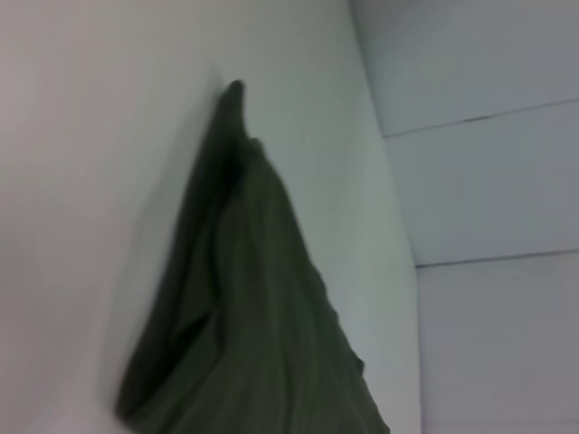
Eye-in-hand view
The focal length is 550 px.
Operator: How far off is the point at column 235, row 73 from whoever took this picture?
Robot: 391 millimeters
Operator: How much distance lies between the point at column 481, row 178 and the point at column 574, row 131, point to point?
Robot: 185 millimeters
Operator: Check: the point at column 481, row 178 nearer than 1400 millimeters to camera? Reply YES or NO.
Robot: YES
Operator: For this image, is the point at column 411, row 88 less than 400 millimeters away from the camera? Reply YES or NO.
Robot: NO
Operator: Seen from the camera, which is farther off, the point at column 156, row 158 or the point at column 574, row 131?
Robot: The point at column 574, row 131
